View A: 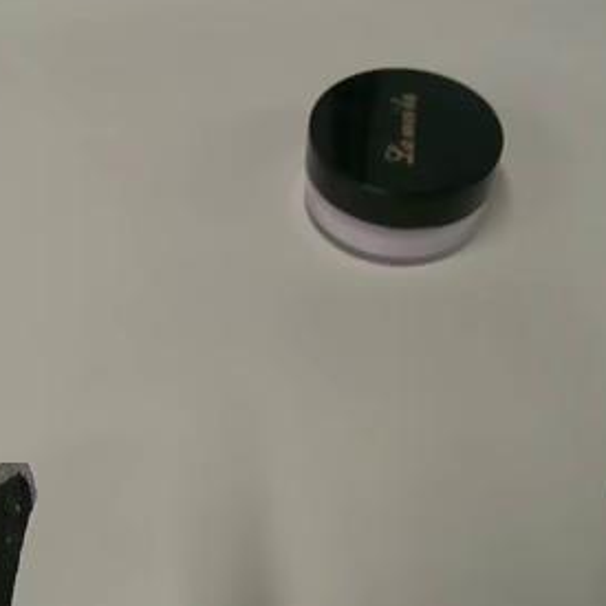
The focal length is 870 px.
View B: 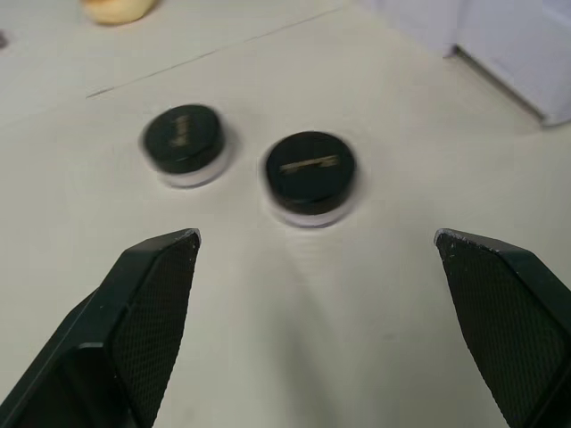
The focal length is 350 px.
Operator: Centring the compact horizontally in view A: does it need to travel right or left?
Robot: left
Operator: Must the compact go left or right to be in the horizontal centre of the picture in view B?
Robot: right
